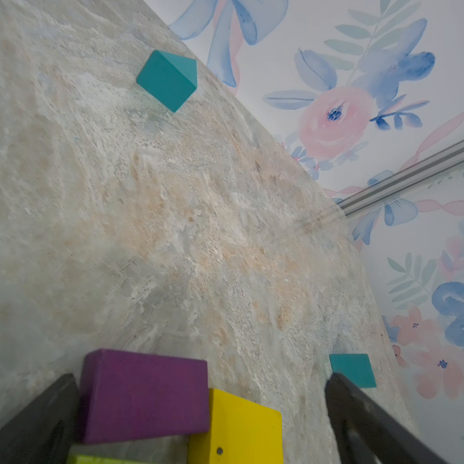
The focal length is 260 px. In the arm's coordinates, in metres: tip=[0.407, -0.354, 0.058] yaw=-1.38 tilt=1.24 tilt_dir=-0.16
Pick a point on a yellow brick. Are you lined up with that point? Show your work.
Yellow brick: pixel (235, 427)
Going straight down, the gripper lands at: (162, 390)
Offset right in the picture ≈ 0.051 m
Offset up in the picture ≈ -0.012 m
Picture right, in the arm's axes = (cos(yaw), sin(yaw)) = (cos(-1.38), sin(-1.38)) = (0.190, -0.982)
Picture up, in the arm's axes = (-sin(yaw), cos(yaw)) = (0.982, 0.190)
Move = offset right * picture right + offset up * picture up = 0.051 * (0.190, -0.982) + (-0.012) * (0.982, 0.190) = (-0.002, -0.052) m
Target = tip + move = (0.407, -0.354) + (-0.002, -0.052) = (0.405, -0.406) m
Length of the move = sqrt((-0.002)^2 + (-0.052)^2) = 0.052 m
Lined up (within 0.02 m)? 0.052 >= 0.02, so no
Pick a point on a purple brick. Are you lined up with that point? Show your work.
Purple brick: pixel (142, 396)
Going straight down, the gripper lands at: (162, 390)
Offset right in the picture ≈ -0.009 m
Offset up in the picture ≈ -0.002 m
Picture right, in the arm's axes = (cos(yaw), sin(yaw)) = (cos(-1.38), sin(-1.38)) = (0.190, -0.982)
Picture up, in the arm's axes = (-sin(yaw), cos(yaw)) = (0.982, 0.190)
Move = offset right * picture right + offset up * picture up = -0.009 * (0.190, -0.982) + (-0.002) * (0.982, 0.190) = (-0.004, 0.008) m
Target = tip + move = (0.407, -0.354) + (-0.004, 0.008) = (0.403, -0.346) m
Length of the move = sqrt((-0.004)^2 + 0.008^2) = 0.009 m
Lined up (within 0.02 m)? 0.009 < 0.02, so yes
